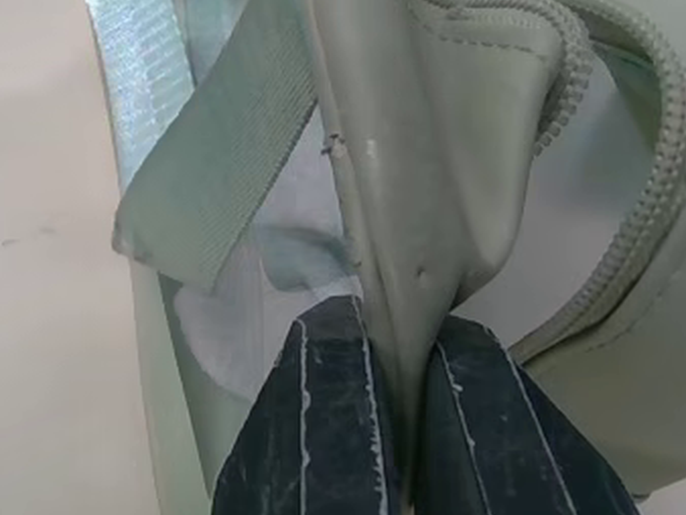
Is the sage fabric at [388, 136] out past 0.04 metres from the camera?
Yes
